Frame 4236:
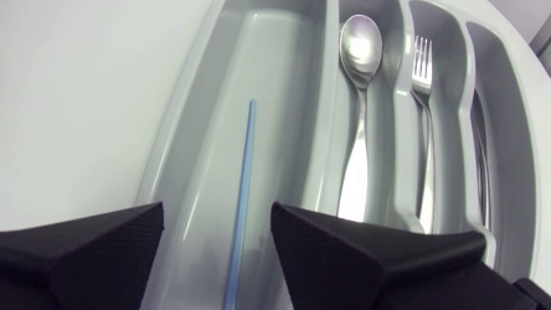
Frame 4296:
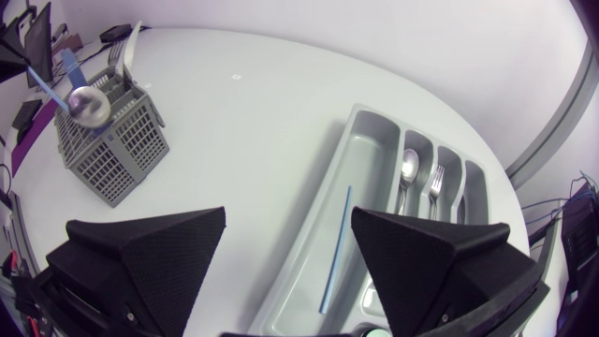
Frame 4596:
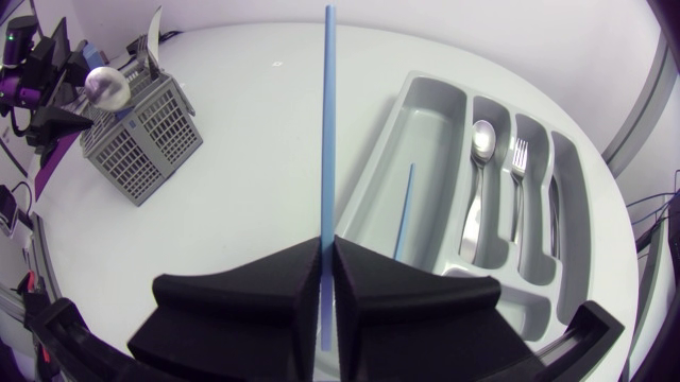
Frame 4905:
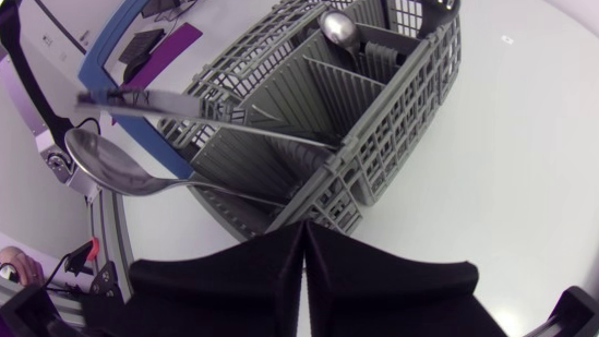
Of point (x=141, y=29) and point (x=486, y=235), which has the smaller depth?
point (x=486, y=235)
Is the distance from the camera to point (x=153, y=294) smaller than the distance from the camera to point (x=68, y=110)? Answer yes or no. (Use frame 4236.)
yes
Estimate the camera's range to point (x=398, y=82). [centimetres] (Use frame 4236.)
19.7 centimeters
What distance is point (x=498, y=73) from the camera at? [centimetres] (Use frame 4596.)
40.9 centimeters
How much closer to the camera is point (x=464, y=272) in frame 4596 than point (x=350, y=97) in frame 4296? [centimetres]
27.5 centimeters
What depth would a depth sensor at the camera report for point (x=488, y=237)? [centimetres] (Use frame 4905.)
15.8 centimeters
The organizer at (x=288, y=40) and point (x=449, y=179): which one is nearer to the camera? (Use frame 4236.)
point (x=449, y=179)
